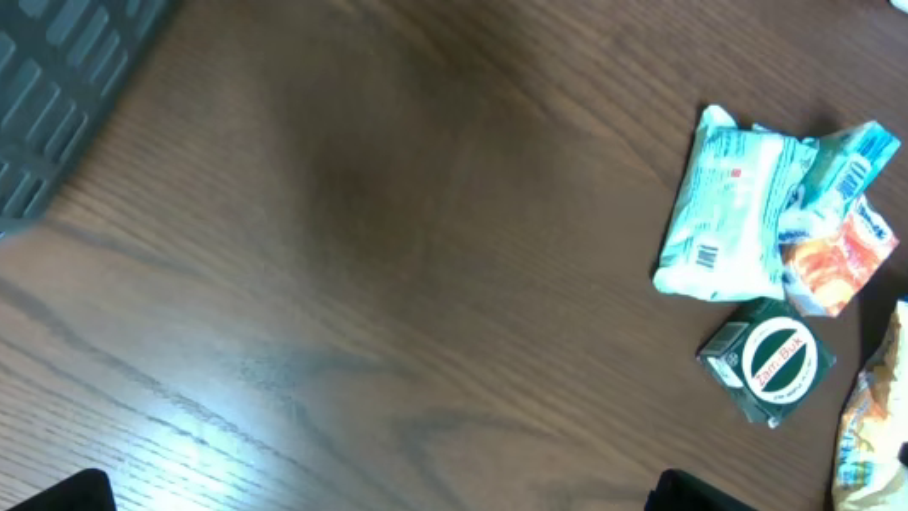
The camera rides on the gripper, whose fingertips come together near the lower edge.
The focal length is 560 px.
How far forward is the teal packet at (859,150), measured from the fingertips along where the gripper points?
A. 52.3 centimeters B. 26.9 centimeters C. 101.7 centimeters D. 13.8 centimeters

B

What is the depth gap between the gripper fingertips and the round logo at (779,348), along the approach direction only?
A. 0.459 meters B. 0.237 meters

B

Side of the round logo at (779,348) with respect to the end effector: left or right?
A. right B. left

A

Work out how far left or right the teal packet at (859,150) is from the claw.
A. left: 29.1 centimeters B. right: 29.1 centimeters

B

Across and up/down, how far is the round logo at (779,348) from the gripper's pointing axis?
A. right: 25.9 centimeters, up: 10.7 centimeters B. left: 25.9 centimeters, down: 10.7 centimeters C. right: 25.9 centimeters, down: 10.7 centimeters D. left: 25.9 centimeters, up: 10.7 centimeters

C

